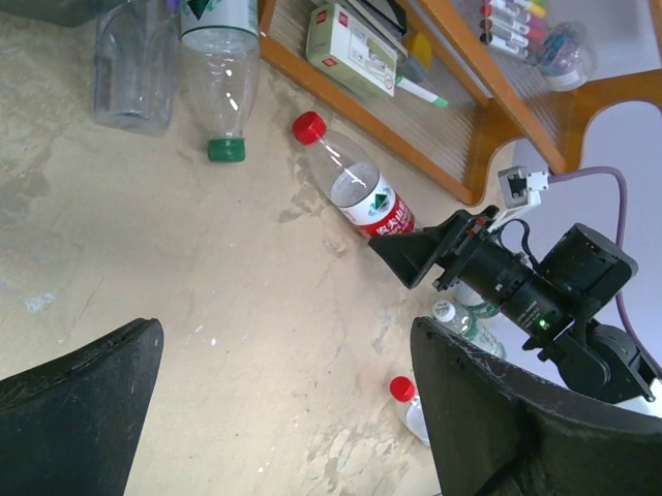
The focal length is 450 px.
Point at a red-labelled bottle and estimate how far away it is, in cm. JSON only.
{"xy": [351, 181], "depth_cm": 49.3}
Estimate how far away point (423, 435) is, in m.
0.655
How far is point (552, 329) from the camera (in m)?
0.438
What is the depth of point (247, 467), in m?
0.467
